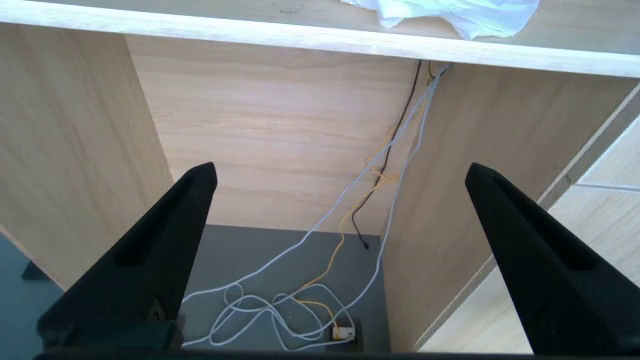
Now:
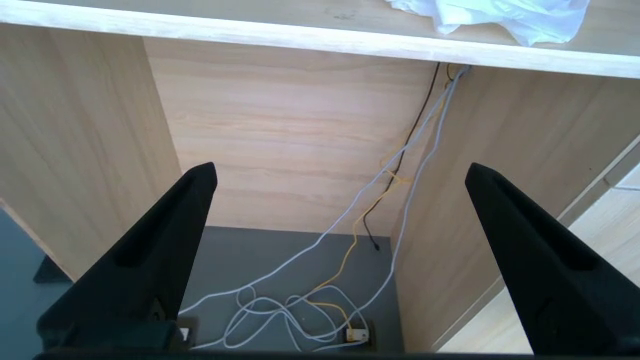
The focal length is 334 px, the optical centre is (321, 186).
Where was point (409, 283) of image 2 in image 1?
[395, 281]
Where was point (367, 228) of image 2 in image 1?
[356, 226]
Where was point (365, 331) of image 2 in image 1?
[351, 329]
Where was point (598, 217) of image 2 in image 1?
[564, 214]
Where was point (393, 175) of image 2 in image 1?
[379, 173]
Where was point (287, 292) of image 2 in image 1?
[274, 290]
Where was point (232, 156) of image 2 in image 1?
[219, 154]
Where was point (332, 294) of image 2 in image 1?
[319, 292]
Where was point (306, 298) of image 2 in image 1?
[293, 296]
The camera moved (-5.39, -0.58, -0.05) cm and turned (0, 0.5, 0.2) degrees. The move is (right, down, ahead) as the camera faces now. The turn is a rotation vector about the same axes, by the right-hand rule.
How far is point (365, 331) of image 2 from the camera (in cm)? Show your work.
In image 1: (351, 329)
Lens distortion: small
Corrected for the turn = (351, 329) rotated by (0, -0.5, -0.2) degrees = (349, 329)
Parallax in x = 349 - 365 = -16 px
Pixels from centre = 349 - 321 = 28 px
Depth = (focal length · move right - pixels from centre · move ahead) / parallax = (334 · (-5.39) - 28 · (-0.05)) / (-16) = (-1800.26 - (-1.4)) / (-16) = -1798.86 / (-16) = 112.4 cm
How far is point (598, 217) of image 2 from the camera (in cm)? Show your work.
In image 1: (564, 214)
Lens distortion: small
Corrected for the turn = (564, 214) rotated by (0, -0.5, -0.2) degrees = (560, 213)
Parallax in x = 560 - 598 = -38 px
Pixels from centre = 560 - 321 = 239 px
Depth = (focal length · move right - pixels from centre · move ahead) / parallax = (334 · (-5.39) - 239 · (-0.05)) / (-38) = (-1800.26 - (-11.95)) / (-38) = -1788.31 / (-38) = 47.1 cm
